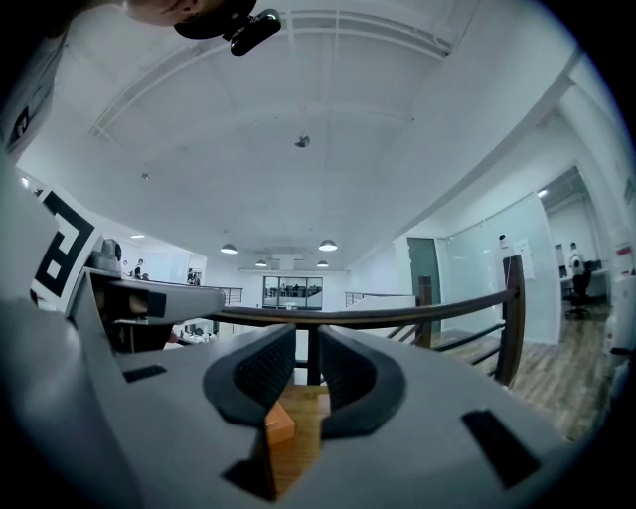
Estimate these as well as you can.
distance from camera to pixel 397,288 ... 3062 millimeters
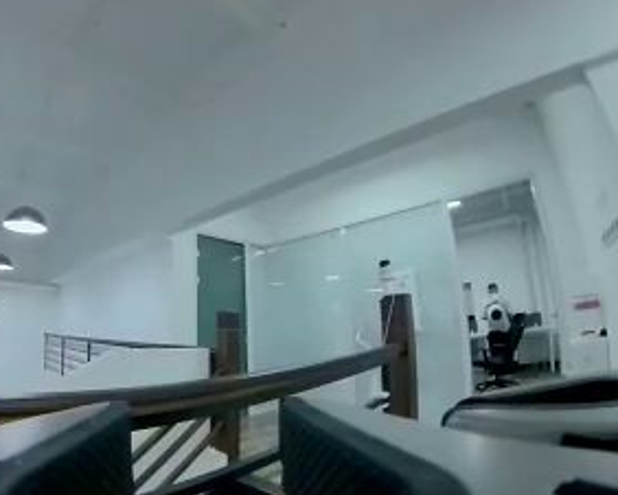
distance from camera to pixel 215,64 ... 2682 millimeters
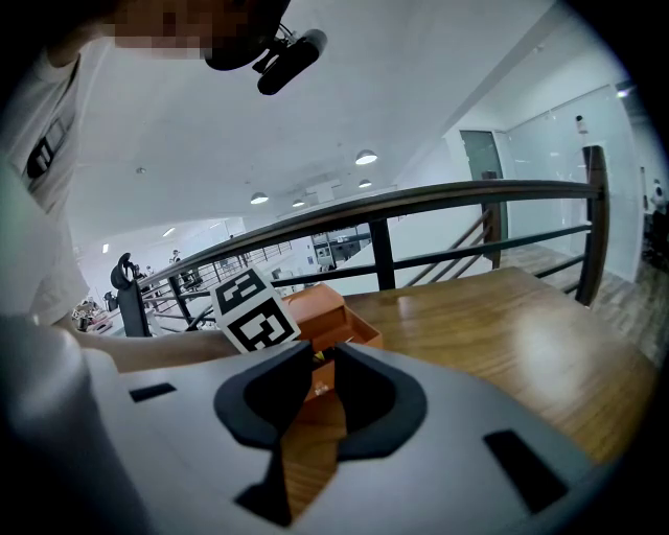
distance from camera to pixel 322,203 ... 5918 millimeters
